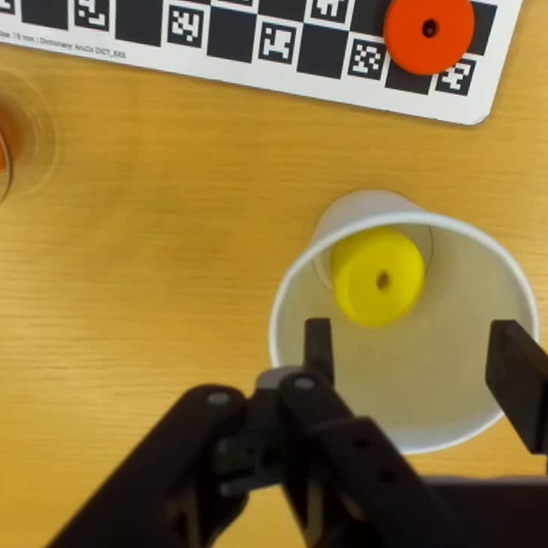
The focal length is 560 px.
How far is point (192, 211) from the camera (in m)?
0.279
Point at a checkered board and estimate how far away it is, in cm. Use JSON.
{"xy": [294, 46], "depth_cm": 24.4}
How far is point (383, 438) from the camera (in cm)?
9.8
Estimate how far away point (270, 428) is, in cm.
11.6
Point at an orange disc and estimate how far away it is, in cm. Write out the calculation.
Position in the image: (428, 25)
Edge pixels: (384, 37), (472, 37)
Apparent span = 472 - 384 = 88 px
Real span ≈ 3.6 cm
Depth = focal length × real span / apparent span = 560 × 3.6 / 88 = 22.9 cm
